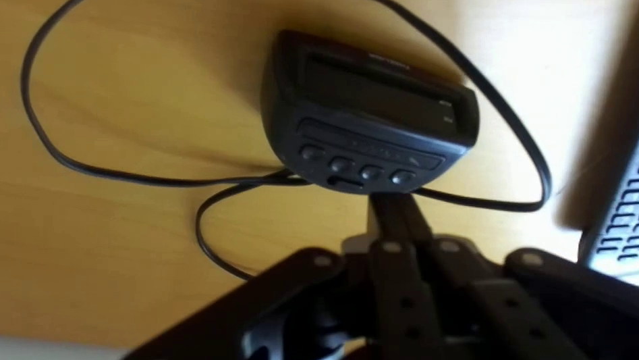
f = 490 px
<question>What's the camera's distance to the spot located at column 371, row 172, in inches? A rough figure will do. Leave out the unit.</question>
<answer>9</answer>
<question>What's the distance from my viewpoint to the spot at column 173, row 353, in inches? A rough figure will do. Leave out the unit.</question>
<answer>3</answer>
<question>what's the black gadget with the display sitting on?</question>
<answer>A light wooden surface</answer>
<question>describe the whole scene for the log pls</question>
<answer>A small black electronic device with a blank display and front buttons sits on a light wooden surface, with a thin black cord looping around it. The dark gripper reaches in from the bottom edge, close to the device. Part of another object with a light slotted side shows at the right edge.</answer>
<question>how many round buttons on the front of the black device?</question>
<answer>Four</answer>
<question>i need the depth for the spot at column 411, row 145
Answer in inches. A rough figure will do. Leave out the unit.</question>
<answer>8</answer>
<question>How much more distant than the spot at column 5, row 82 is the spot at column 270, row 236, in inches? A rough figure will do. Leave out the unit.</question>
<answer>4</answer>
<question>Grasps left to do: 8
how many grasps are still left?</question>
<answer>8 grasps</answer>
